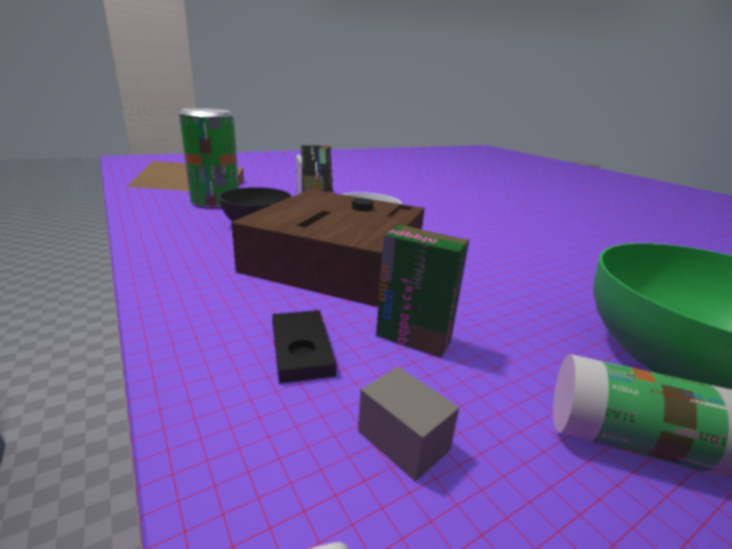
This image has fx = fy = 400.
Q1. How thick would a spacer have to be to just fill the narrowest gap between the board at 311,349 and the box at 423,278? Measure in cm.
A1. 3.6 centimeters

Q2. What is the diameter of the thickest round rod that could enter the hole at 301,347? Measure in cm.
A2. 1.8 centimeters

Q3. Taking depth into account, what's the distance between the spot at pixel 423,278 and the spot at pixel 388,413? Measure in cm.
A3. 9.7 centimeters

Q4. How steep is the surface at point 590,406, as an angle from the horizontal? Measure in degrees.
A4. 63 deg

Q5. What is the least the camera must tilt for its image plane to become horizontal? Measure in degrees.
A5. 65 deg

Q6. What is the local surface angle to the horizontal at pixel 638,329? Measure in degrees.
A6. 77 deg

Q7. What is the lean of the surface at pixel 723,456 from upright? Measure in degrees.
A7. 4 deg

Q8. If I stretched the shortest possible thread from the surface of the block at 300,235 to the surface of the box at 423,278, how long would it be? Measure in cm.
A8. 2.3 centimeters

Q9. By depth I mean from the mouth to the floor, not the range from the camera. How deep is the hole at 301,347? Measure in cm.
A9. 0.6 centimeters

